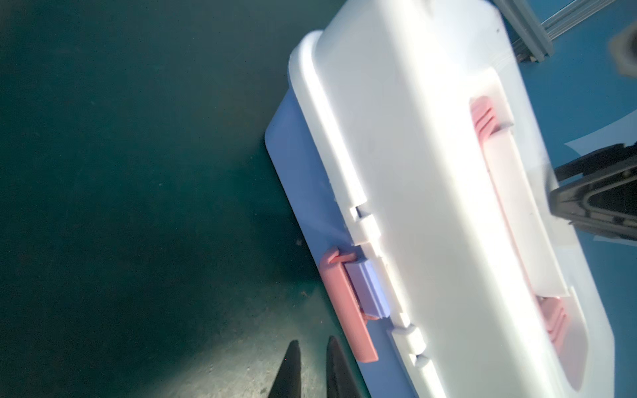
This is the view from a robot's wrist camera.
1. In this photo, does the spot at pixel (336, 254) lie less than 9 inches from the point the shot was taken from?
Yes
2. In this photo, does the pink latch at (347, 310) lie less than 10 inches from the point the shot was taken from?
Yes
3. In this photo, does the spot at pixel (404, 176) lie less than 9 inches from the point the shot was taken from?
Yes
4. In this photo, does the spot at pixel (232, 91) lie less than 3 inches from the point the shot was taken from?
No
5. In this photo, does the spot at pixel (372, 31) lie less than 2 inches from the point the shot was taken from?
No
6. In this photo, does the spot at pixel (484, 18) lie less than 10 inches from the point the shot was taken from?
Yes
